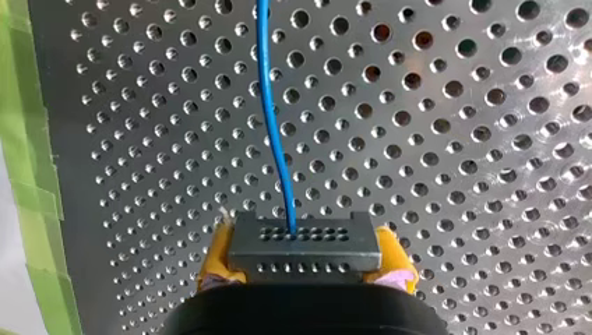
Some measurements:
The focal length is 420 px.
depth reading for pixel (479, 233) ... 9.8 in
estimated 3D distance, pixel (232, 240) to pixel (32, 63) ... 8.8 in
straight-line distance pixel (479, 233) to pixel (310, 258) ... 6.8 in
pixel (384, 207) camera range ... 9.9 in
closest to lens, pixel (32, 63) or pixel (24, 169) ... pixel (32, 63)
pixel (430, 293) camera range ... 10.9 in
